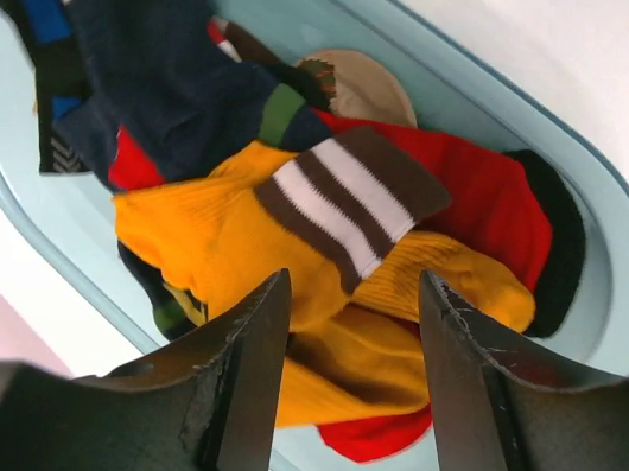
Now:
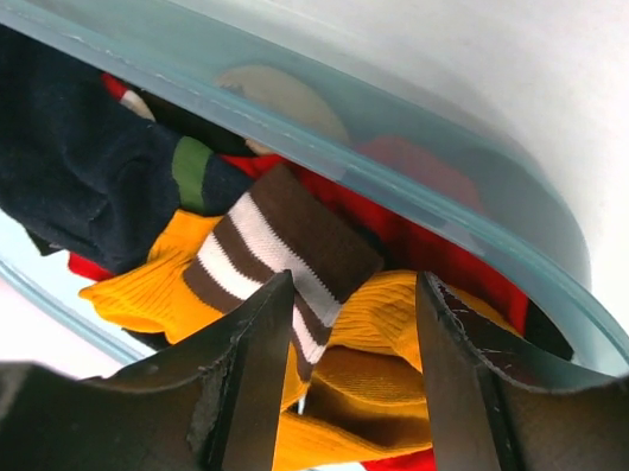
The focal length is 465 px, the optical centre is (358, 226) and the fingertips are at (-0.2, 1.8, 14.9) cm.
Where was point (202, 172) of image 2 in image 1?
[292, 114]
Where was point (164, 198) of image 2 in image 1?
[243, 129]
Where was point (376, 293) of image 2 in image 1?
[410, 251]
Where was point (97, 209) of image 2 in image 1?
[183, 118]
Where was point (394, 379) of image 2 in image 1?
[399, 335]
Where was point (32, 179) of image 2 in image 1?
[131, 76]
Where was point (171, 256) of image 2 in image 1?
[236, 177]
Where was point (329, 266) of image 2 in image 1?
[410, 193]
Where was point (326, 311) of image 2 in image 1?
[398, 227]
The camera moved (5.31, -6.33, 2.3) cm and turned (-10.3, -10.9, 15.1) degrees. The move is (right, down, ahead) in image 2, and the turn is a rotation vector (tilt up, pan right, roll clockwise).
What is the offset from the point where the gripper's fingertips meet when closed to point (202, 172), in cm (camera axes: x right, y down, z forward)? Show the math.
Match in image 1: (292, 114)
Lens distortion: small
Corrected for the turn = (292, 114) rotated by (10.3, 10.9, -15.1) degrees = (340, 35)
Disparity in x = 340 - 202 = 138 px
Pixels from centre = 340 - 358 = -18 px
Depth = (focal length * move right - pixels from centre * move ahead) / disparity = (465 * 5.31 - (-18) * 2.3) / 138 = (2469.15 - (-41.4)) / 138 = 2510.55 / 138 = 18.2 cm
Right of the camera = (x - centre x) * depth / focal length = (202 - 358) * 18.2 / 465 = -6.1 cm
Down from the camera = (y - centre y) * depth / focal length = (172 - 226) * 18.2 / 465 = -2.1 cm
From the fingertips = (right, down, depth) - fingertips = (-6.1, -2.1, 18.2) - (-0.2, 1.8, 14.9) = (-5.9, -3.9, 3.3) cm
Would closing now pinch that exact spot? no
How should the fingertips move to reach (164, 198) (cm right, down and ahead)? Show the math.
Match in image 1: (243, 129)
Lens distortion: small
Corrected for the turn = (243, 129) rotated by (10.3, 10.9, -15.1) degrees = (297, 66)
Disparity in x = 297 - 164 = 133 px
Pixels from centre = 297 - 358 = -61 px
Depth = (focal length * move right - pixels from centre * move ahead) / disparity = (465 * 5.31 - (-61) * 2.3) / 133 = (2469.15 - (-140.3)) / 133 = 2609.45 / 133 = 19.6 cm
Right of the camera = (x - centre x) * depth / focal length = (164 - 358) * 19.6 / 465 = -8.2 cm
Down from the camera = (y - centre y) * depth / focal length = (198 - 226) * 19.6 / 465 = -1.2 cm
From the fingertips = (right, down, depth) - fingertips = (-8.2, -1.2, 19.6) - (-0.2, 1.8, 14.9) = (-8.0, -3.0, 4.7) cm
Would closing now pinch that exact spot? no
